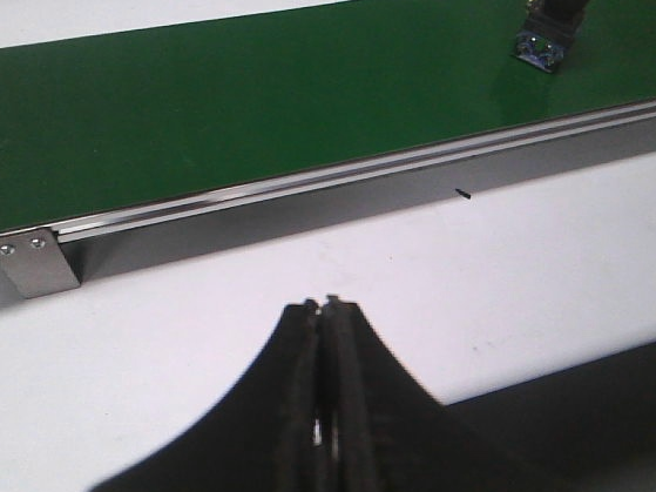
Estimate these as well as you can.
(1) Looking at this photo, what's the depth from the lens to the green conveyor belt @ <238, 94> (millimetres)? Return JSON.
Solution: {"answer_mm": 373}
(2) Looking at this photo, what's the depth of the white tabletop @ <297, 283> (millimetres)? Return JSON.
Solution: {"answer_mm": 385}
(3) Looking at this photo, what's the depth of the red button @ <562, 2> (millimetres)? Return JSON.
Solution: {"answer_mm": 372}
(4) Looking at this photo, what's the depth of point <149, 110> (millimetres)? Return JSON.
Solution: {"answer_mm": 360}
